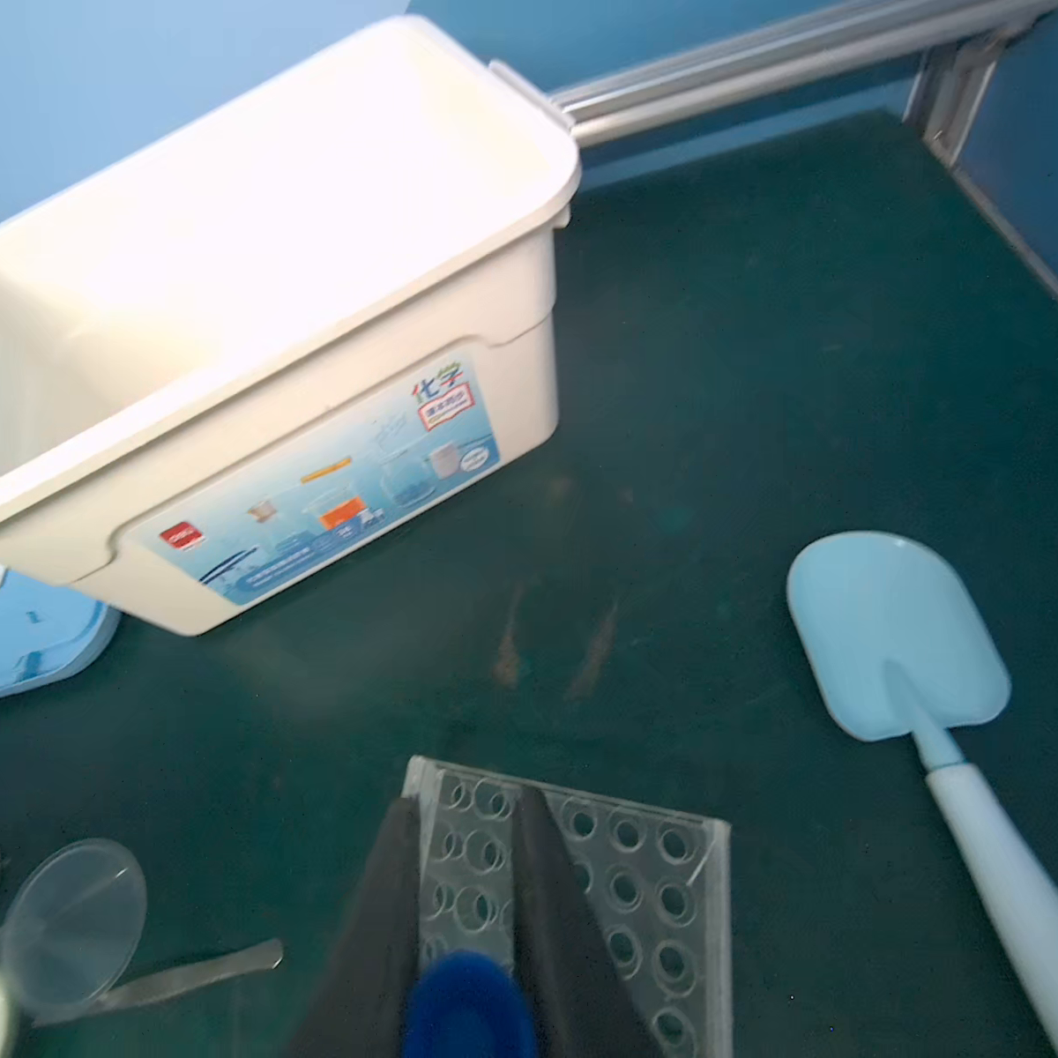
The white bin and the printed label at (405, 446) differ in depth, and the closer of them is the white bin.
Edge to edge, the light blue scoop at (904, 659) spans 7 centimetres.
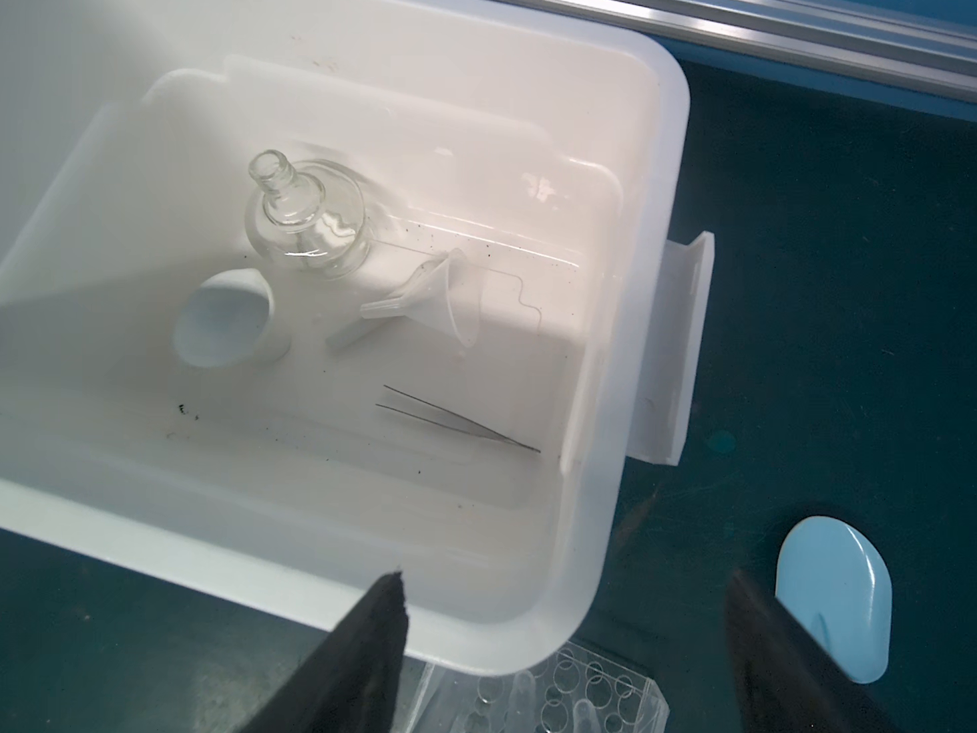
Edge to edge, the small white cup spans 6 centimetres.
